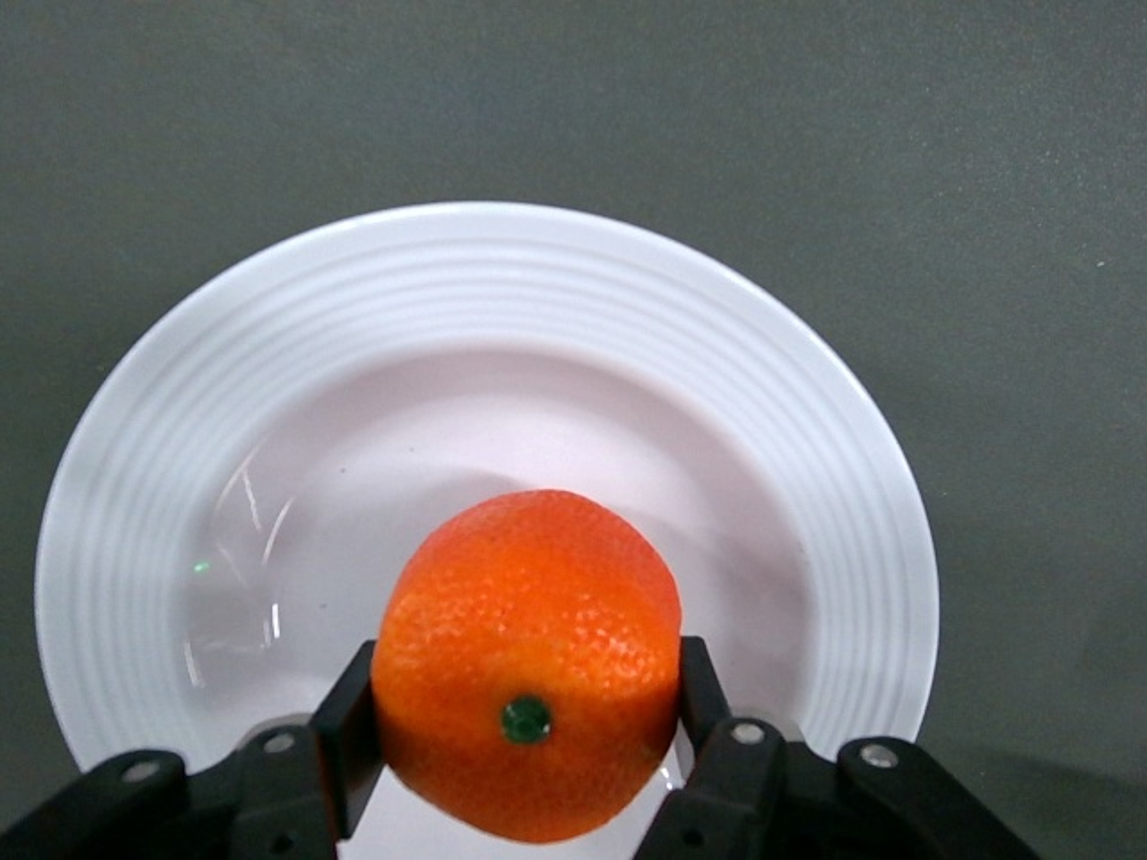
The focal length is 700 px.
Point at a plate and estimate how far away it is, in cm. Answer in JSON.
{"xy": [400, 366], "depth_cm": 16.9}
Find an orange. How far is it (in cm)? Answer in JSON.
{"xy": [524, 670], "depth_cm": 12.1}
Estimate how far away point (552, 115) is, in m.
0.170
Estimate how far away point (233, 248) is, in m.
0.177
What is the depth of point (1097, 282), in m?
0.182
